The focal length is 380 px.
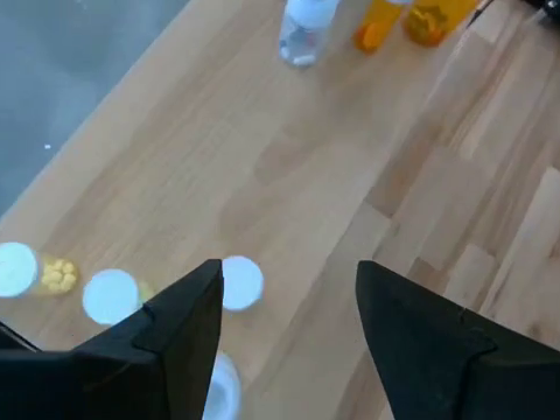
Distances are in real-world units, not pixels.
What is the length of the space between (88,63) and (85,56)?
0.030 meters

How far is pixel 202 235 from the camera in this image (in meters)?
0.255

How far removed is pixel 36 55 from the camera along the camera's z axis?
129.4cm

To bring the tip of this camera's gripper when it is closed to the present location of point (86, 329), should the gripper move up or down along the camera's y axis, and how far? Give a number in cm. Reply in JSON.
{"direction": "down", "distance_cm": 5.5}

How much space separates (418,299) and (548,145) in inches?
20.30

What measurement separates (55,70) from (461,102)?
1.348m

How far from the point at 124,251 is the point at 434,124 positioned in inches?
15.47

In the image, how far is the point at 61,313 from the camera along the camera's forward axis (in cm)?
23.0

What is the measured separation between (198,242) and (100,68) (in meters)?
1.321

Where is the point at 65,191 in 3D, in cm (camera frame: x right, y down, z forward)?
(-14.6, -1.2, 24.9)

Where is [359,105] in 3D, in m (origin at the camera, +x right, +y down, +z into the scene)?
(0.061, -0.080, 0.294)

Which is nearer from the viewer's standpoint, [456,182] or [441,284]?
[441,284]

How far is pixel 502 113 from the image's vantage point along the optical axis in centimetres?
48.8

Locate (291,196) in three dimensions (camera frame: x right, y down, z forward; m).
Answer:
(0.007, -0.009, 0.270)

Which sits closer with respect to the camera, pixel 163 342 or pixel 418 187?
pixel 163 342

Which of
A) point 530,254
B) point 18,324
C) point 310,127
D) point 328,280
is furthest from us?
point 530,254

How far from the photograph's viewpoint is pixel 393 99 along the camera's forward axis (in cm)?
30.0

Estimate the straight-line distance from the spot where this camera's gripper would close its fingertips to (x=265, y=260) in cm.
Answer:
14.8

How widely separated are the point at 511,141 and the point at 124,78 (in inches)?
17.75

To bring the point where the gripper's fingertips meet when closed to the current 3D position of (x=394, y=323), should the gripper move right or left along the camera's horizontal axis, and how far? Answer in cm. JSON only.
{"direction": "right", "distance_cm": 2.0}

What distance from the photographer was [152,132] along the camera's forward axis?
0.268 metres

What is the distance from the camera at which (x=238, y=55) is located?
0.292 m

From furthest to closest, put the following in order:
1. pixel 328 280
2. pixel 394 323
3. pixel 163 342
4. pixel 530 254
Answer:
pixel 530 254 → pixel 328 280 → pixel 394 323 → pixel 163 342

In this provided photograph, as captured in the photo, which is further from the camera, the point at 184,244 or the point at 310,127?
the point at 310,127

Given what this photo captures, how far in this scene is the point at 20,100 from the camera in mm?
1247

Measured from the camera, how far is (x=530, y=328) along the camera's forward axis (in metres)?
0.422

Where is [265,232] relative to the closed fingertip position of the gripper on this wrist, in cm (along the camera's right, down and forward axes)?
(-1.5, -0.4, 15.1)
